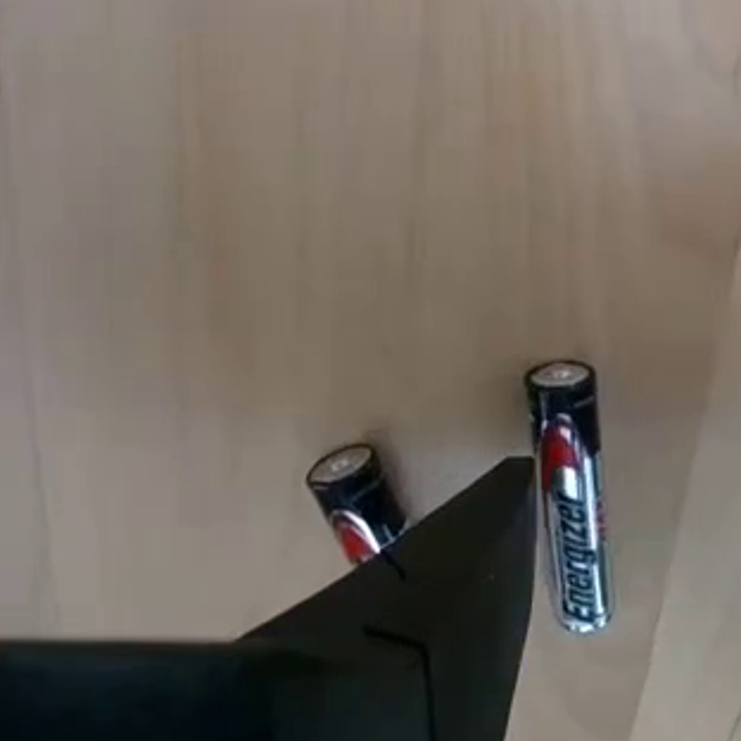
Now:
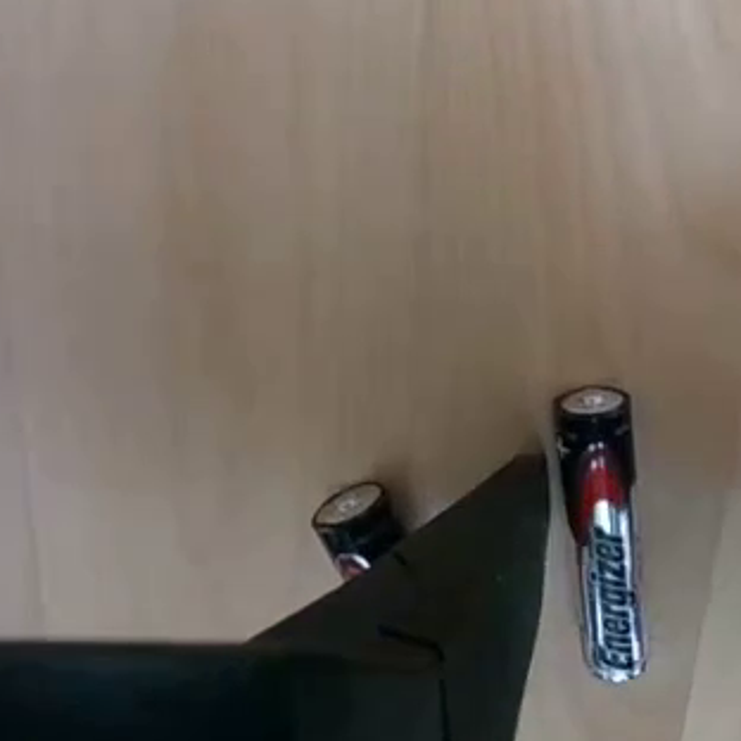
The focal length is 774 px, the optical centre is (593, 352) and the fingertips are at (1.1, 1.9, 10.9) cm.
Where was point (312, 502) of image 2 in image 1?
[306, 461]
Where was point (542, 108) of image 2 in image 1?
[531, 103]
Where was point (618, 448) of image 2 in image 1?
[582, 420]
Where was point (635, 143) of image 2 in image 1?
[616, 136]
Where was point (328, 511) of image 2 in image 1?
[322, 470]
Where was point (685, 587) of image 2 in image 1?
[648, 547]
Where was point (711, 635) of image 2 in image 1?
[674, 592]
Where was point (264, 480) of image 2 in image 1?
[263, 442]
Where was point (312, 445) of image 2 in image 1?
[307, 411]
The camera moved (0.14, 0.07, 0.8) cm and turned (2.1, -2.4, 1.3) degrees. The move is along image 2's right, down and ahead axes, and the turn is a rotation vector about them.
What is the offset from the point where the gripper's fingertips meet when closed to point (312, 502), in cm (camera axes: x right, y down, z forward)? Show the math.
Match in image 1: (306, 461)
Lens distortion: small
Corrected for the turn = (306, 461) rotated by (-2.1, 2.4, -1.3) degrees = (344, 494)
Parallax in x = 344 − 312 = 32 px
Pixels from centre = 344 − 593 = -249 px
Depth = (focal length × move right − pixels from centre × move ahead) / parallax = (774 × 0.14 − (-249) × 0.8) / 32 = (108.36 − (-199.2)) / 32 = 307.56 / 32 = 9.6 cm
Right of the camera = (x − centre x) × depth / focal length = (312 − 593) × 9.6 / 774 = -3.5 cm
Down from the camera = (y − centre y) × depth / focal length = (502 − 352) × 9.6 / 774 = 1.9 cm
From the fingertips = (right, down, depth) − fingertips = (-3.5, 1.9, 9.6) − (1.1, 1.9, 10.9) = (-4.6, 0.0, -1.3) cm
Would the fingertips close on that exact spot? maybe
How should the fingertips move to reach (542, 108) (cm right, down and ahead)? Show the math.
Match in image 1: (531, 103)
Lens distortion: small
Corrected for the turn = (531, 103) rotated by (-2.1, 2.4, -1.3) degrees = (559, 136)
Parallax in y = 136 − 108 = 28 px
Pixels from centre = 136 − 352 = -216 px
Depth = (focal length × move down − pixels from centre × move ahead) / parallax = (774 × 0.07 − (-216) × 0.8) / 28 = (54.18 − (-172.8)) / 28 = 226.98 / 28 = 8.1 cm
Right of the camera = (x − centre x) × depth / focal length = (542 − 593) × 8.1 / 774 = -0.5 cm
Down from the camera = (y − centre y) × depth / focal length = (108 − 352) × 8.1 / 774 = -2.6 cm
From the fingertips = (right, down, depth) − fingertips = (-0.5, -2.6, 8.1) − (1.1, 1.9, 10.9) = (-1.6, -4.5, -2.8) cm
Would the fingertips close on that exact spot? no
